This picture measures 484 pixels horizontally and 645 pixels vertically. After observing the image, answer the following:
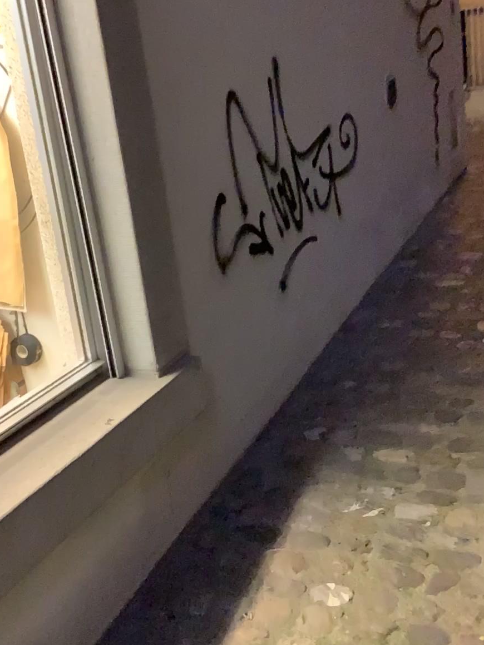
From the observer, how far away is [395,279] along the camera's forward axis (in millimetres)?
3502

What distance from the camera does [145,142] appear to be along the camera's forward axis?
197cm

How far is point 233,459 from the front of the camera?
2.43m

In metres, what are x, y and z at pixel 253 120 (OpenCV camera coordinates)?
(0.03, -0.58, 2.54)

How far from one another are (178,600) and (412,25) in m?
3.05

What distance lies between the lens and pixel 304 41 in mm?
2847

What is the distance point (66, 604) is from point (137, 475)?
0.99 ft

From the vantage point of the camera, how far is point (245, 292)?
252 centimetres

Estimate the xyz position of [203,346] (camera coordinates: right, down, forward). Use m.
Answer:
(-0.10, 0.06, 2.28)

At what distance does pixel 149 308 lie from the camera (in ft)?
6.70

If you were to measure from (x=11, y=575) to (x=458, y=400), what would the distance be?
1.42 metres

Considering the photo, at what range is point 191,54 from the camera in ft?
7.15

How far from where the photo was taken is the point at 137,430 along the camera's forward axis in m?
1.90

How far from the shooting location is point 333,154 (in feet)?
10.2

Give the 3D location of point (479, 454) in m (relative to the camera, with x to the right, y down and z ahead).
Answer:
(0.61, 0.34, 2.29)

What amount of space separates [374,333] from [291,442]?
717 millimetres
